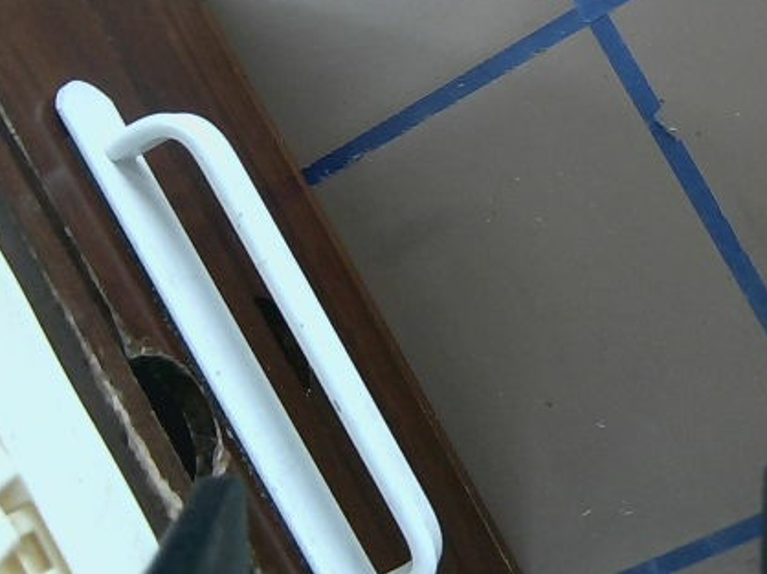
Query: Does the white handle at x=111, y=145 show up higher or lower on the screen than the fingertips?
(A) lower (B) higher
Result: B
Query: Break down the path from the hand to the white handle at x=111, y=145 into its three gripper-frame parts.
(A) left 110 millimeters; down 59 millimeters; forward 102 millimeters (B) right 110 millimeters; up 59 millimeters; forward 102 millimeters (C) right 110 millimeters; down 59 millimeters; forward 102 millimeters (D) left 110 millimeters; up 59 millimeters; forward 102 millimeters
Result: D
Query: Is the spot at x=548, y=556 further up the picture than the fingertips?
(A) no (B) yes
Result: A
